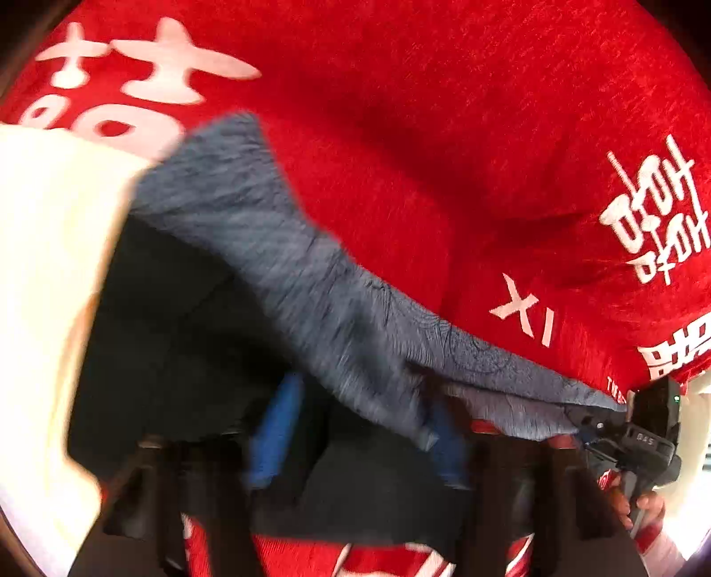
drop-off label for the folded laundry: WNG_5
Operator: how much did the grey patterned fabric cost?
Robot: can't tell from the photo
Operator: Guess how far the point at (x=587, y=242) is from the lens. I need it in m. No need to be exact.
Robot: Approximately 0.19 metres.
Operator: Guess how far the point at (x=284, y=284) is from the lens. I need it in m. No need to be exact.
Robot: Approximately 0.13 metres.
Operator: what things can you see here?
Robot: there's red fabric with white characters, a grey patterned cloth, some black fabric, something cream on the left, and a hand holding a black device on the right.
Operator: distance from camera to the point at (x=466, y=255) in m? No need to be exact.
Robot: Approximately 0.23 metres.
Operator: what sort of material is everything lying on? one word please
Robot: fabric
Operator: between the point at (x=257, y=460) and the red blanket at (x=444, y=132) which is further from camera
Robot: The red blanket at (x=444, y=132).
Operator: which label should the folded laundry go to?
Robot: the folded laundry should go to WNG_5.
